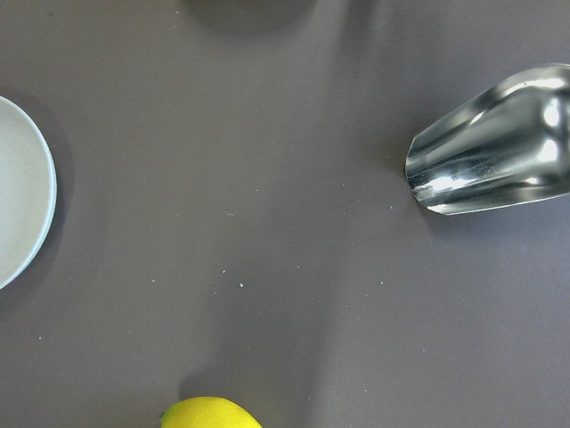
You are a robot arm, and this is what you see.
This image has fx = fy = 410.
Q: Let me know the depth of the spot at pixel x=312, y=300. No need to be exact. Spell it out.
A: Thirty-five centimetres.
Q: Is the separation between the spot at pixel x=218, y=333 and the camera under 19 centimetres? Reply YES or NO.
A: NO.
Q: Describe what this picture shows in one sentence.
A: A shiny metal scoop, part of a round white dish and a partly visible yellow object lie around the edges of a plain grey surface dotted with small specks.
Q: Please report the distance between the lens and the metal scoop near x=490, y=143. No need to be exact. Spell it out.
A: Thirty-one centimetres.
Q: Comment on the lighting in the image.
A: The lighting is uneven, with soft shadows across the surface and bright reflections on the metal.
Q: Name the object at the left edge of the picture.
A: A round white dish, partly visible
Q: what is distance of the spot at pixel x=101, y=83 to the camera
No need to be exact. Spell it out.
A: Thirty-nine centimetres.
